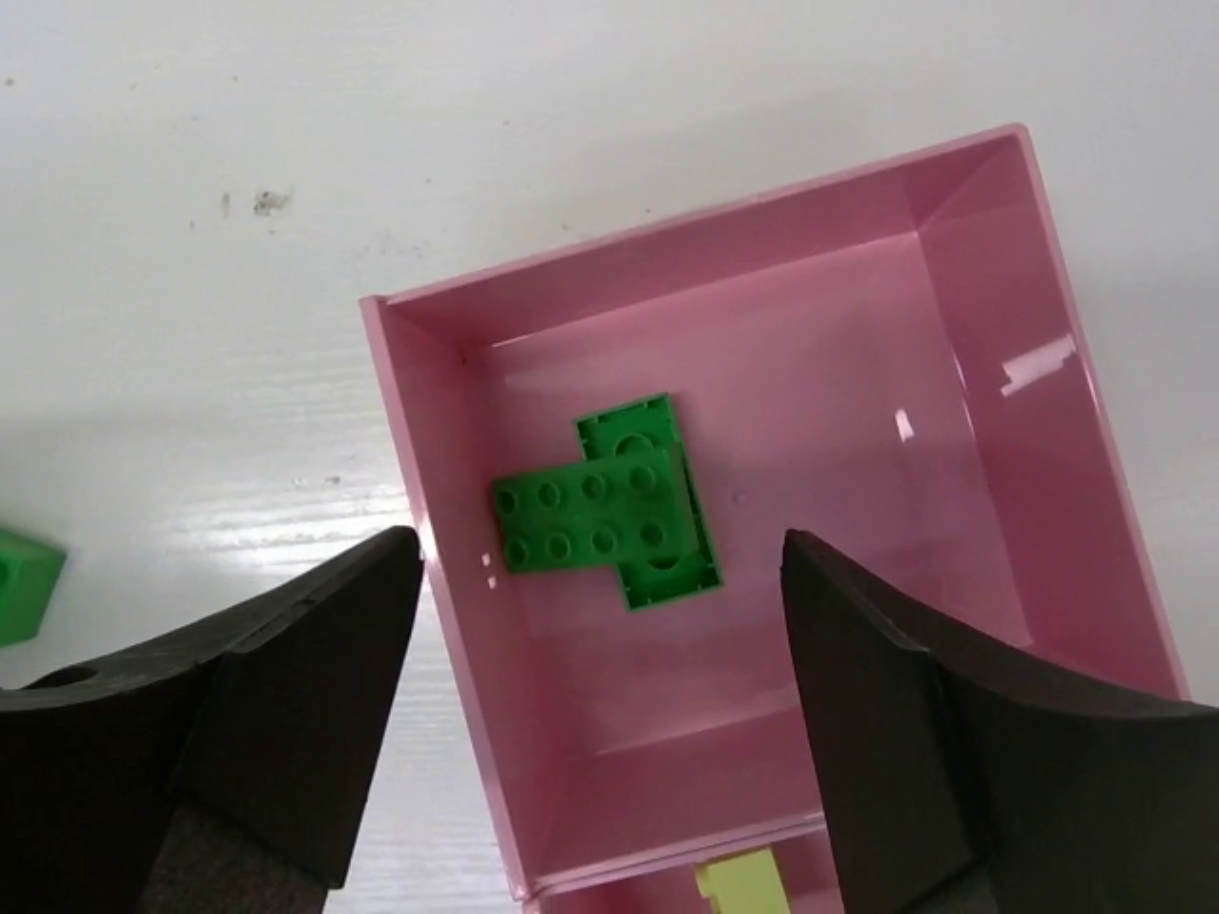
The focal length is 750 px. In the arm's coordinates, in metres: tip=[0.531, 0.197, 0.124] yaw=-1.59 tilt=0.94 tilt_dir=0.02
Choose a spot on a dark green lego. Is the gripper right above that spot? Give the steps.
Dark green lego: pixel (616, 509)
Going straight down, the gripper lands at: (623, 531)
Gap right in the picture ≈ -0.003 m
Gap up in the picture ≈ 0.007 m
Picture right, in the arm's axes = (cos(yaw), sin(yaw)) = (cos(-1.59), sin(-1.59)) = (-0.019, -1.000)
Picture up, in the arm's axes = (-sin(yaw), cos(yaw)) = (1.000, -0.019)
Move = gap right × picture right + gap up × picture up = -0.003 × (-0.019, -1.000) + 0.007 × (1.000, -0.019) = (0.007, 0.003) m
Goal = tip + move = (0.531, 0.197) + (0.007, 0.003) = (0.538, 0.200) m
Length of the move = √(0.007² + 0.003²) = 0.008 m
Lined up (within 0.02 m)? 0.008 < 0.02, so yes
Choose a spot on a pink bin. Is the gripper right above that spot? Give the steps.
Pink bin: pixel (861, 337)
Going straight down, the gripper lands at: (623, 531)
Gap right in the picture ≈ 0.077 m
Gap up in the picture ≈ 0.063 m
Picture right, in the arm's axes = (cos(yaw), sin(yaw)) = (cos(-1.59), sin(-1.59)) = (-0.019, -1.000)
Picture up, in the arm's axes = (-sin(yaw), cos(yaw)) = (1.000, -0.019)
Move = gap right × picture right + gap up × picture up = 0.077 × (-0.019, -1.000) + 0.063 × (1.000, -0.019) = (0.062, -0.078) m
Goal = tip + move = (0.531, 0.197) + (0.062, -0.078) = (0.593, 0.119) m
Length of the move = √(0.062² + (-0.078)²) = 0.100 m
Lined up (within 0.02 m)? 0.100 ≥ 0.02, so no
